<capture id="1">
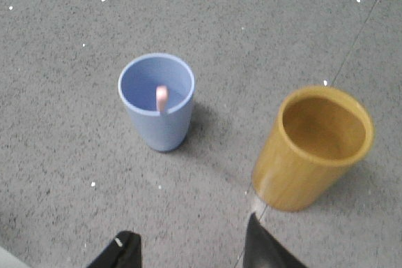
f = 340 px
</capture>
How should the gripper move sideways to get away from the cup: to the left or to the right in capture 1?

Left.

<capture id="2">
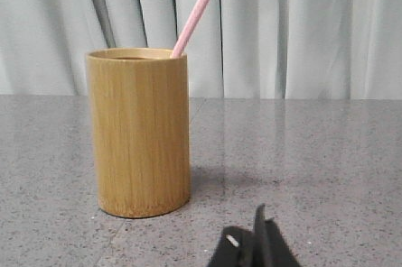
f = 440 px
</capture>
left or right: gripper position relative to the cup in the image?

Right.

